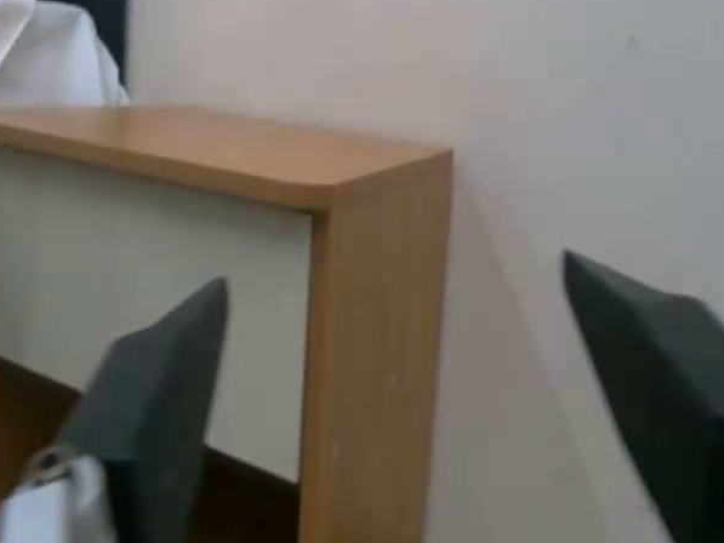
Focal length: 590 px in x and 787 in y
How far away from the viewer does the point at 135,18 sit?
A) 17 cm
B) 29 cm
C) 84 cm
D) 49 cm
C
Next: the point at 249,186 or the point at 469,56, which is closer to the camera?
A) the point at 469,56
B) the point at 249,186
B
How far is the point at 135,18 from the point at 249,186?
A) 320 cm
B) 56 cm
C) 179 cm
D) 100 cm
B
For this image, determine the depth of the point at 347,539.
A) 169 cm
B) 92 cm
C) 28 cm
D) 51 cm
D
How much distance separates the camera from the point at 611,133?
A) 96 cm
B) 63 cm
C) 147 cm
B
